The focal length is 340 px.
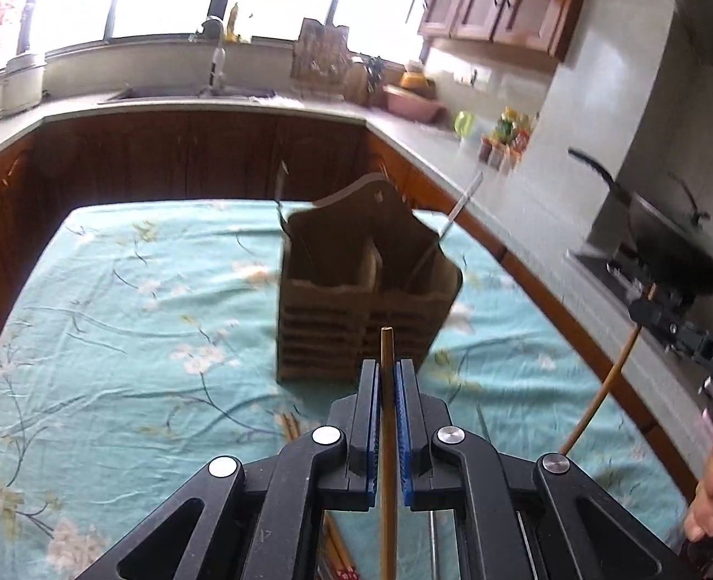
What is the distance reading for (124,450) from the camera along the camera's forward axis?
0.727ft

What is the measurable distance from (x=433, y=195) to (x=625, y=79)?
2.166 feet

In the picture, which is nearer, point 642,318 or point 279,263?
point 642,318

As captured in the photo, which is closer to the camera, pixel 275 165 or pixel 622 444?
pixel 622 444

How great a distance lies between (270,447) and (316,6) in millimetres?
2077

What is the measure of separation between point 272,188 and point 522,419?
132.0 centimetres

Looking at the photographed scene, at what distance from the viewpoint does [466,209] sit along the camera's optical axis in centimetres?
76.1

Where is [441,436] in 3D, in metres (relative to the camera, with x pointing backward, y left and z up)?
(-0.078, -0.021, -0.037)

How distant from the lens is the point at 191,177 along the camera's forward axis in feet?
4.016

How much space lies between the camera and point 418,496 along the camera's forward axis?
67 millimetres

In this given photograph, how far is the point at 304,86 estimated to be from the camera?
4.708 feet

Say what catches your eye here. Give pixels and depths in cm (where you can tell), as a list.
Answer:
- chopstick [387,435]
- wooden holder [352,314]: 29.1 cm
- bench [108,324]: 31.4 cm

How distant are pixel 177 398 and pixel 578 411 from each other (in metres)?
0.473

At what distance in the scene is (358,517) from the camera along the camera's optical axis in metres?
0.233

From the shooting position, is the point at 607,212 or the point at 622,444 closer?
the point at 622,444

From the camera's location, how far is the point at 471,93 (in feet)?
4.785

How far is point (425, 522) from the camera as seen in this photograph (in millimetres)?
237

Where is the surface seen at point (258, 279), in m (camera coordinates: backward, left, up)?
(-0.437, 0.130, 0.014)
